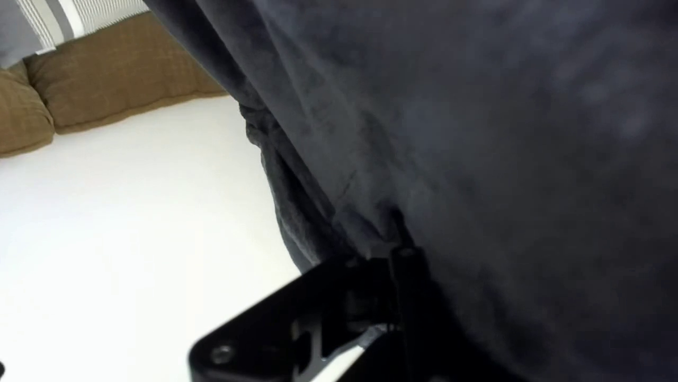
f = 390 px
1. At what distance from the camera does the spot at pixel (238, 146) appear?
58.0 inches
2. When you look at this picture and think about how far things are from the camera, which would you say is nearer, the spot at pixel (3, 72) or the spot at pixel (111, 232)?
The spot at pixel (3, 72)
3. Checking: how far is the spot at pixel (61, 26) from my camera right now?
34.6 inches
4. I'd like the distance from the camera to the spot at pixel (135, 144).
49.6 inches
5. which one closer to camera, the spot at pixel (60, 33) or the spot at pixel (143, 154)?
The spot at pixel (60, 33)
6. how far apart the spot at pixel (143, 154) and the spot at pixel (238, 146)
13.0 inches
